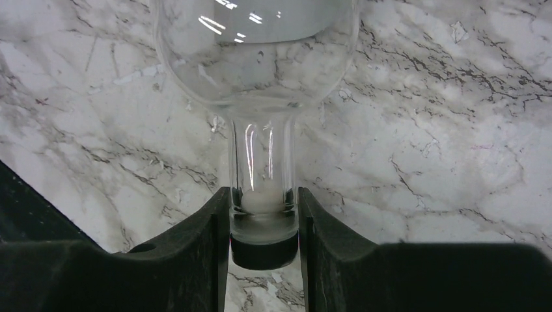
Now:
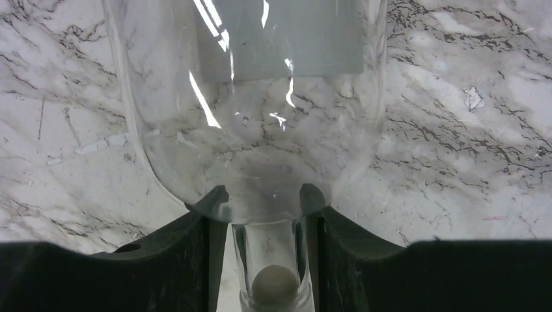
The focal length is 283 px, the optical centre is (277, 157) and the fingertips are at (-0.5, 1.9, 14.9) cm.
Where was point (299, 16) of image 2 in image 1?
out of view
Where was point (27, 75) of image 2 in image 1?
[87, 16]
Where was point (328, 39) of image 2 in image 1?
out of view
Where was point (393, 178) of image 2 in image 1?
[386, 106]
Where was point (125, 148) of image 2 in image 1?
[155, 78]
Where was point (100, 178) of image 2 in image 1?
[130, 106]
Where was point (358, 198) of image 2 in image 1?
[354, 125]
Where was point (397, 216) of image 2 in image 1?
[389, 143]
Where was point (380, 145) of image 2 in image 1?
[375, 74]
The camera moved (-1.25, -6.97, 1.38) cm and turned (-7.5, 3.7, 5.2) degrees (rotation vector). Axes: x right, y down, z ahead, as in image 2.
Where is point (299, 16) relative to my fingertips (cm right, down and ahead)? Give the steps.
Match in image 1: out of view, so can't triangulate
Estimated depth ≈ 13.3 cm
Right of the camera = (x - centre x) * depth / focal length = (299 - 277) * 13.3 / 283 = 1.0 cm
Down from the camera = (y - centre y) * depth / focal length = (16 - 157) * 13.3 / 283 = -6.6 cm
From the fingertips = (right, down, depth) - fingertips = (1.0, -6.6, 13.3) - (-0.5, 1.9, 14.9) = (1.5, -8.5, -1.6) cm
Between the fingers? no
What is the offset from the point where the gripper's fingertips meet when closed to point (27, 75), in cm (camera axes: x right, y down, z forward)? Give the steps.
Match in image 1: (87, 16)
Lens distortion: small
With the camera's turn undone = (87, 16) rotated by (7.5, -3.7, -5.2) degrees = (27, -21)
Disparity in y = -21 - 75 = -96 px
Pixels from centre = -21 - 157 = -178 px
Depth = (focal length * move down - pixels from centre * move ahead) / disparity = (283 * (-6.97) - (-178) * 1.38) / (-96) = (-1972.51 - (-245.64)) / (-96) = -1726.87 / (-96) = 18.0 cm
Right of the camera ≈ -16.2 cm
Down from the camera ≈ -5.3 cm
From the fingertips = (right, down, depth) - fingertips = (-16.2, -5.3, 18.0) - (-0.5, 1.9, 14.9) = (-15.7, -7.2, 3.1) cm
Between the fingers? no
